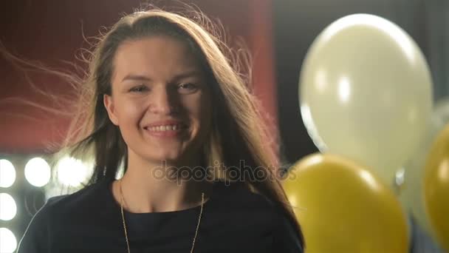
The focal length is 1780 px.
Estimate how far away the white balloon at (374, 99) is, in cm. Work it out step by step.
Opposite edges: (387, 19), (387, 183)
Real size ≈ 23.5 cm
Size in the image = 183 - 19 = 164 px
Distance from the camera = focal length · real size / size in the image = 1780 · 23.5 / 164 = 255.1 cm
